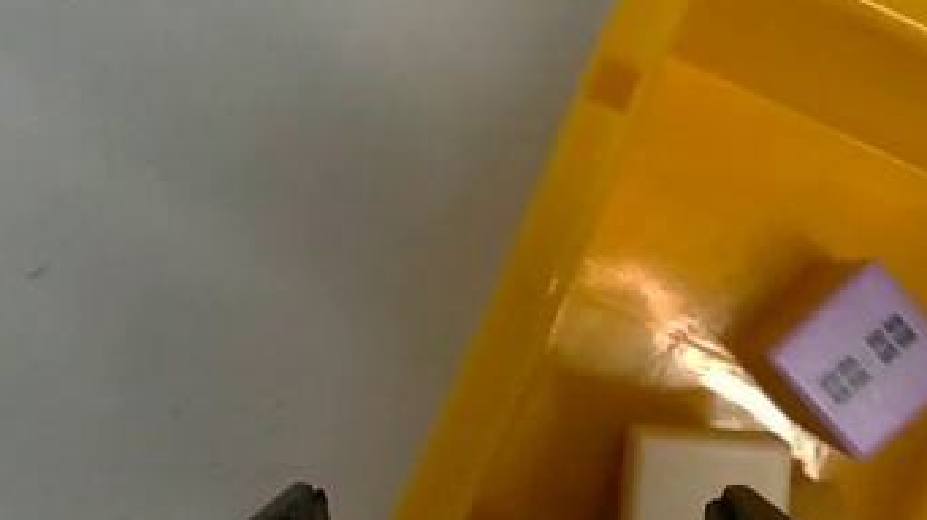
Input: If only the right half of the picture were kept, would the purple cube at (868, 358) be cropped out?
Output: No
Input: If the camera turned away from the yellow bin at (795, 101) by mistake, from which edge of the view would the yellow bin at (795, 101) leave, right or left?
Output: Right
